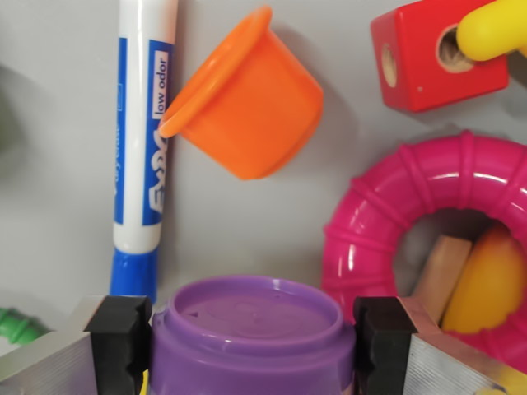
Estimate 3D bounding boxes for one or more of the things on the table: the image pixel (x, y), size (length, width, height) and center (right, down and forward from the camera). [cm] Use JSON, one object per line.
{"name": "orange plastic cup", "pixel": [251, 105], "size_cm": [4.5, 3.9, 4.2], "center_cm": [-0.5, -3.1, 14.0]}

